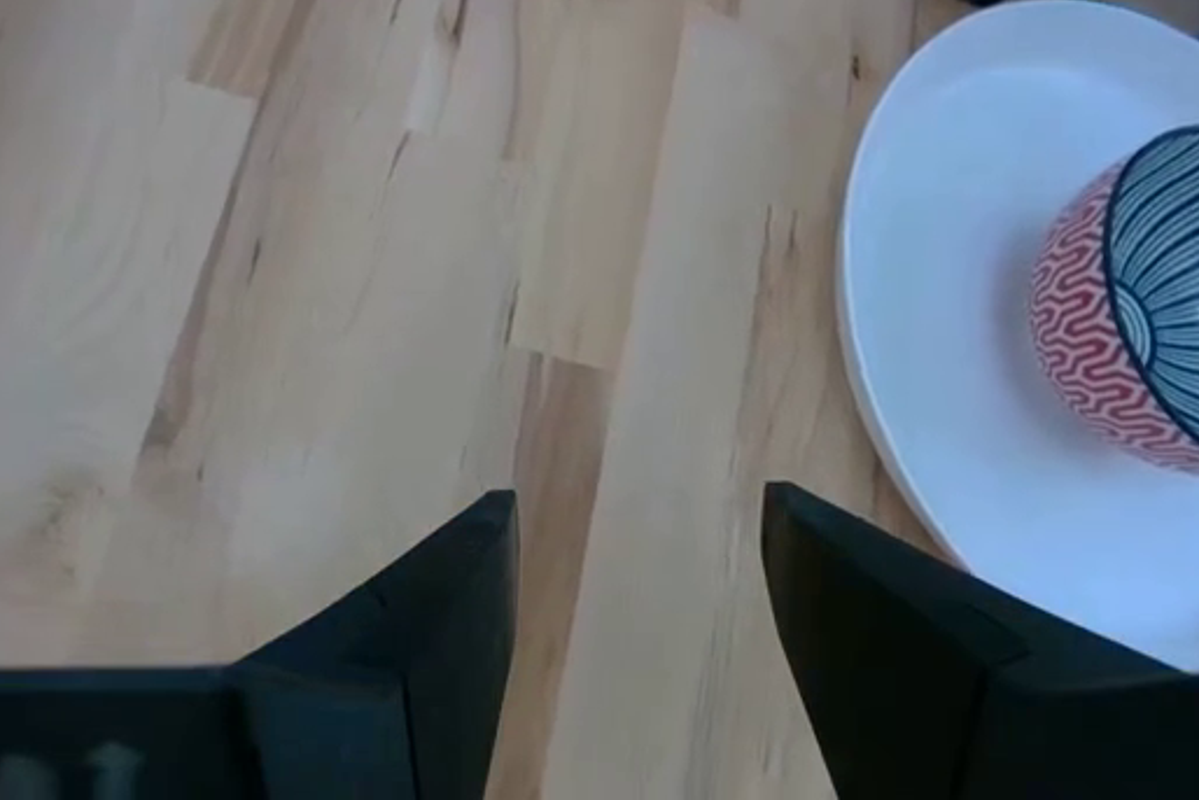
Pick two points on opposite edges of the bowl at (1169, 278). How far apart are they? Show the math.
True span ≈ 11.4 cm
Edge pixels: (1167, 134), (1167, 467)
Apparent span = 467 - 134 = 333 px
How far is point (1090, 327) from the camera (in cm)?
24.2
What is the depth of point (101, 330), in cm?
21.1
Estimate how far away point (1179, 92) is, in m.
0.331
